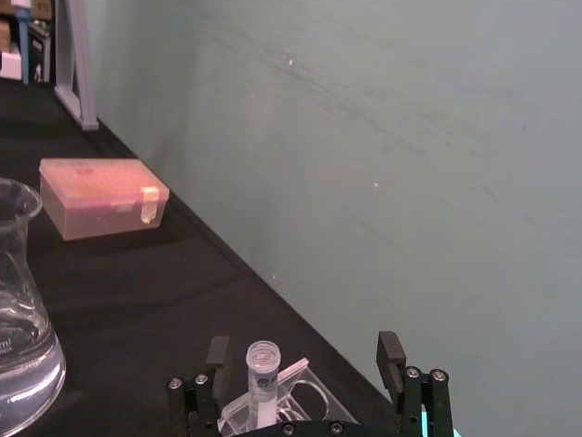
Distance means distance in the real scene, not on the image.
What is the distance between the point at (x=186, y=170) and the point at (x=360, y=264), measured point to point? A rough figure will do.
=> 0.63 meters
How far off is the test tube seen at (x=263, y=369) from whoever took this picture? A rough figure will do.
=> 0.19 meters
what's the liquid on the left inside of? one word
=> flask
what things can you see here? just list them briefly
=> glass flask, pinkish box, clear tube, gripper fingers, black surface, wall
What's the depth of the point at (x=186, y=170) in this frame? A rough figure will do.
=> 1.12 meters
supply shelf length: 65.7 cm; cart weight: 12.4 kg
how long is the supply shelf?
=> the supply shelf is 65.7 cm long.
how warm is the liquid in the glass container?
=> i can't tell its temperature from a photo.
